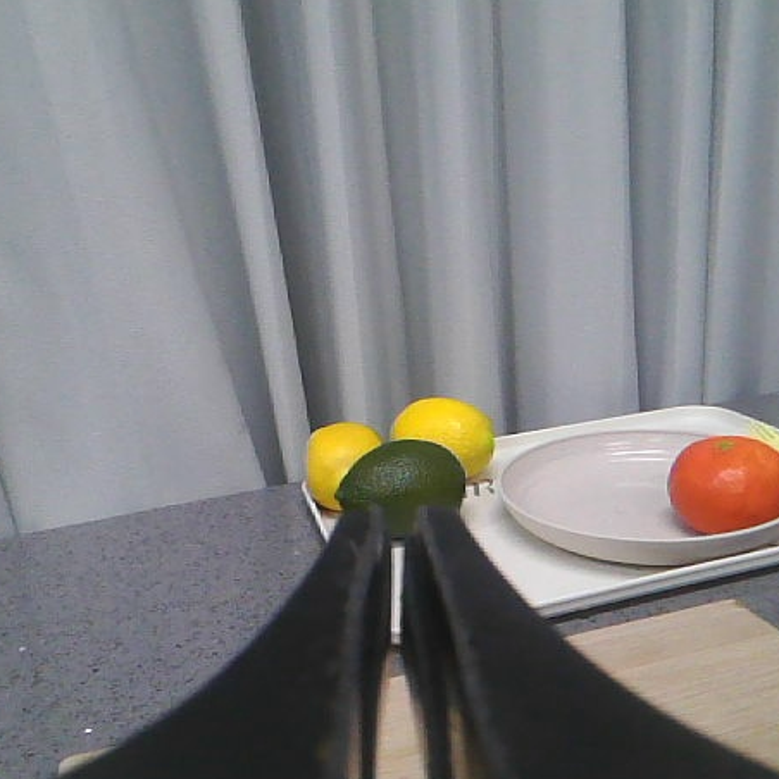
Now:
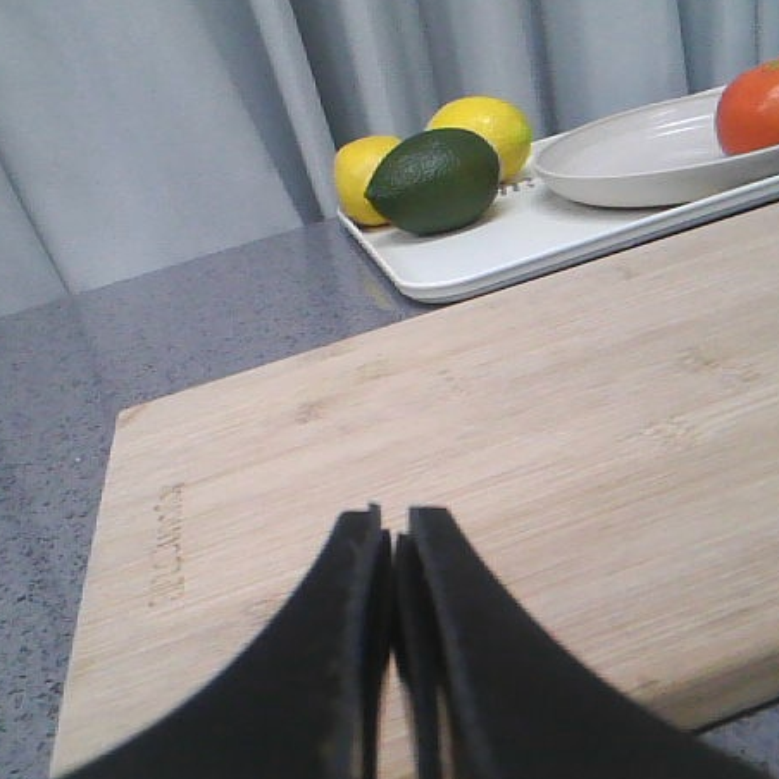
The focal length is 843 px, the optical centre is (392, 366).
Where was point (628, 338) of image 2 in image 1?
hidden
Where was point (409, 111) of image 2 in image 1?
[382, 394]
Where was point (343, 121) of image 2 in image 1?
[320, 396]
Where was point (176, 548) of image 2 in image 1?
out of view
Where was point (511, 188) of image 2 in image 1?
[472, 489]
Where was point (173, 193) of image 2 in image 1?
[143, 445]
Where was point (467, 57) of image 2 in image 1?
[443, 348]
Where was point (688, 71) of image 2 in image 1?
[641, 382]
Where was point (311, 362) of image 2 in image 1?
hidden
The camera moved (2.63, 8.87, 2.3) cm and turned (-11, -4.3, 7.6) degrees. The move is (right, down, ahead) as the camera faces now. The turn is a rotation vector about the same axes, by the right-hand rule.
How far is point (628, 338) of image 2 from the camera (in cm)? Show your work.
Match in image 1: hidden, so can't triangulate
Depth by eye ≈ 31.6 cm
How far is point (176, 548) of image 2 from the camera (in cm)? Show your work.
Match in image 1: out of view, so can't triangulate
Depth by eye ≈ 26.0 cm
